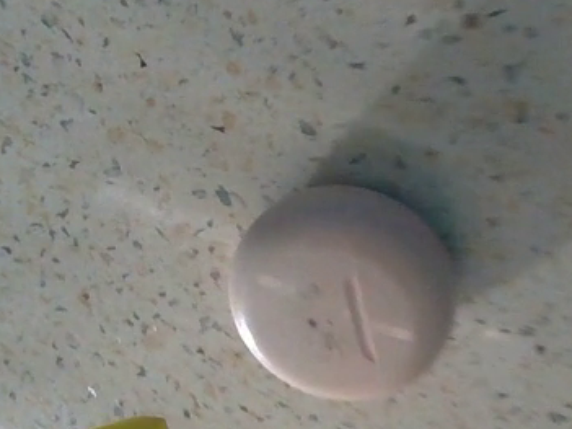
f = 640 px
### Work out how far pixel (2, 377) is from the charging case at pixel (344, 289).
around 0.120 metres

### How far off is the charging case at pixel (344, 289) from whoever took this picture?
around 0.128 metres

### At what distance from the camera does pixel (431, 225) appear?
around 0.140 metres

### Depth to pixel (2, 377), please.
around 0.196 metres

### Checking: how far is pixel (409, 302) from my camera right now?
around 0.125 metres

### From where this photo was taken, how far away is pixel (504, 297)?
around 0.141 metres

### which is deeper pixel (31, 225) or pixel (276, 149)
pixel (31, 225)

### what is distance of pixel (83, 366) to the camera
around 0.186 metres

